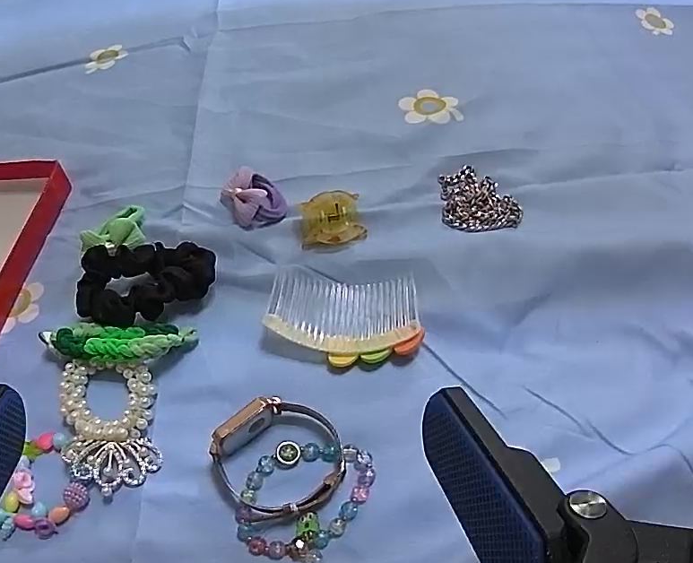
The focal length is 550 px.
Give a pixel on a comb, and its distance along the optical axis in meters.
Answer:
[342,319], 0.306 meters

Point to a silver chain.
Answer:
(477, 203)

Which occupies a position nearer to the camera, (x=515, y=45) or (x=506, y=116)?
(x=506, y=116)

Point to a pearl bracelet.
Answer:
[104,400]

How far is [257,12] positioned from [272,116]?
0.178 m

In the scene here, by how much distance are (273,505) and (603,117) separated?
36.5 cm

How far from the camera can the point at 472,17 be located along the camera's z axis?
485 millimetres

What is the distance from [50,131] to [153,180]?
0.145 meters

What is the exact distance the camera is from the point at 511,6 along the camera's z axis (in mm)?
496

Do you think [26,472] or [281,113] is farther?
[281,113]

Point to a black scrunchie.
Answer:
(144, 283)

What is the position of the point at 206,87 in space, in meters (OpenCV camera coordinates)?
(-0.116, -0.167, 0.442)

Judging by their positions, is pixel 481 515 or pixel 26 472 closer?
pixel 481 515

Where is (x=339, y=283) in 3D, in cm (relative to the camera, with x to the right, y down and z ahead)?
(-0.4, 0.1, 31.8)

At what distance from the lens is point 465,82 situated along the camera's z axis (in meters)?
0.426

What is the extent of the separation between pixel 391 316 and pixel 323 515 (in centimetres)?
11.3

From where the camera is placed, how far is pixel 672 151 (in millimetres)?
370

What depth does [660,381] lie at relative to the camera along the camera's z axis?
26.5cm

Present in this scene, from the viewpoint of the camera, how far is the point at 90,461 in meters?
0.253

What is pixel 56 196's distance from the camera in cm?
36.6

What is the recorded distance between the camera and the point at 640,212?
1.108ft

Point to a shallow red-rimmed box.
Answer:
(19,243)
